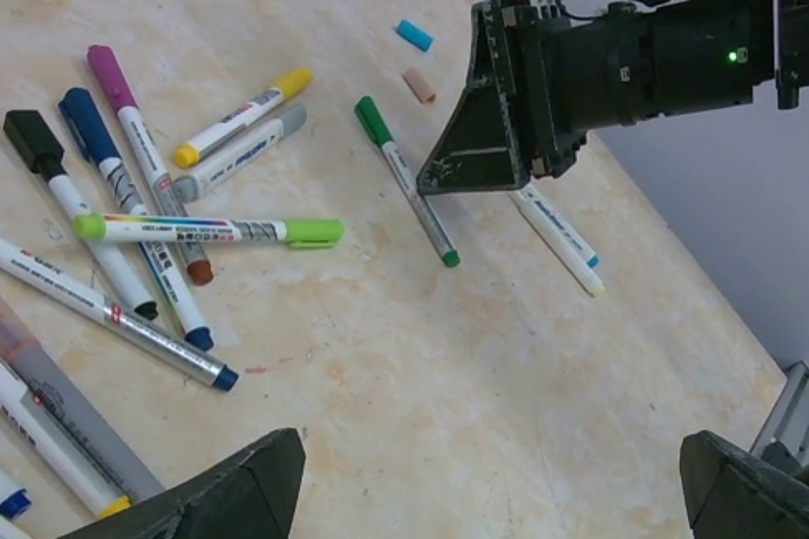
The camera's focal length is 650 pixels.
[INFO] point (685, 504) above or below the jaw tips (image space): Below
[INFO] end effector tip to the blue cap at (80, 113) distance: 26.8 cm
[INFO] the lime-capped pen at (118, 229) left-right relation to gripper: Left
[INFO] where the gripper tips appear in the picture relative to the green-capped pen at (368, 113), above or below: Below
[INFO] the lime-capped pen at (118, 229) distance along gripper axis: 12.2 cm
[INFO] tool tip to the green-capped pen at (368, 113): 36.3 cm
